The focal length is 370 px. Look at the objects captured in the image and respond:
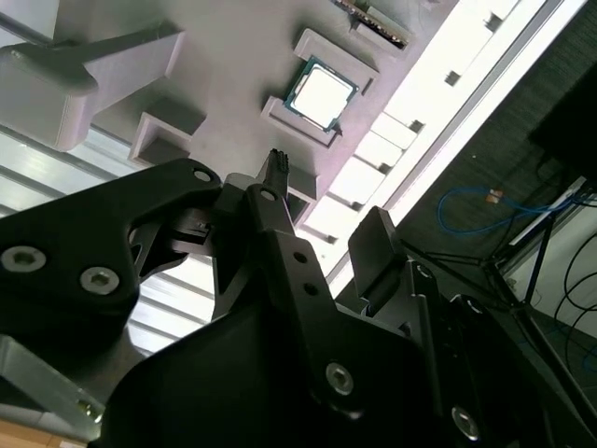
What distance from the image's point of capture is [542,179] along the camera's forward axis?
1222mm

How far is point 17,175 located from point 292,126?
238 mm

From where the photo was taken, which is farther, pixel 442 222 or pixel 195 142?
pixel 442 222

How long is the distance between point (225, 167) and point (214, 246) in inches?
7.25

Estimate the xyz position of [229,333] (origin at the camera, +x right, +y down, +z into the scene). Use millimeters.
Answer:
(-13, 22, 73)

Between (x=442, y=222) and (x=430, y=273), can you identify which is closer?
(x=430, y=273)

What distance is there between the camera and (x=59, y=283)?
6.3 centimetres

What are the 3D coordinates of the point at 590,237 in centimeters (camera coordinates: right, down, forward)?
(94.4, 5.3, 117.4)

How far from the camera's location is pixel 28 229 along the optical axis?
0.070m

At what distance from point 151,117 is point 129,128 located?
61 millimetres

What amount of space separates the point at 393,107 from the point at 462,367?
0.222 m

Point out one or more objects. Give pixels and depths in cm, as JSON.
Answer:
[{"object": "cpu", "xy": [321, 93], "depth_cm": 24.6}]

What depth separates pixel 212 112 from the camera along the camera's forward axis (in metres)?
0.268

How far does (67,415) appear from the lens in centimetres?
6.2

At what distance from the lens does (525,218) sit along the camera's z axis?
1265mm

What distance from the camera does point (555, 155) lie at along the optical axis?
1.133 m

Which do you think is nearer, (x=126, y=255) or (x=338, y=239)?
(x=126, y=255)

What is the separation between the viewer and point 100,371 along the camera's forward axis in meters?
0.063
